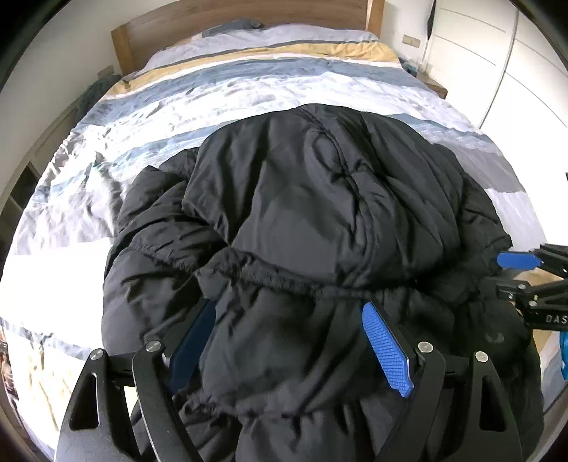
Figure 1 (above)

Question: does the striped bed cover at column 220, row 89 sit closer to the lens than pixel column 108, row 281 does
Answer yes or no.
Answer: No.

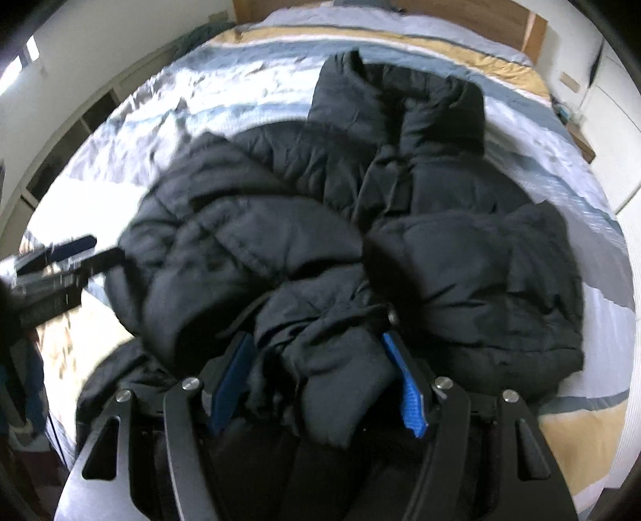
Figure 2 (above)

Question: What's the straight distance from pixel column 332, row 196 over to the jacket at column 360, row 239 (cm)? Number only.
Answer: 11.9

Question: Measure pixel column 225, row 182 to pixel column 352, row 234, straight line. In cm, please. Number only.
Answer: 11.2

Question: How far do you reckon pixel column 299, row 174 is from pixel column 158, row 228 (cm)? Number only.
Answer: 15.9

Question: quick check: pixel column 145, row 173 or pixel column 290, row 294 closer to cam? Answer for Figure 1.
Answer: pixel column 290, row 294

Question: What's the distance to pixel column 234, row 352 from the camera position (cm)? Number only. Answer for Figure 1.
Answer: 12.5

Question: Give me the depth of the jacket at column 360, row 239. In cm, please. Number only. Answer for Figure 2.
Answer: 15.3

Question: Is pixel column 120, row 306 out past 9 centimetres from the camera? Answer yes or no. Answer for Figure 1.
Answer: Yes.

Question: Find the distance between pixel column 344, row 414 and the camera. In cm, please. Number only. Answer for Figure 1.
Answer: 11.7

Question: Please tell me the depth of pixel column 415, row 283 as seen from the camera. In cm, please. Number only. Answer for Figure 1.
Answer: 14.9

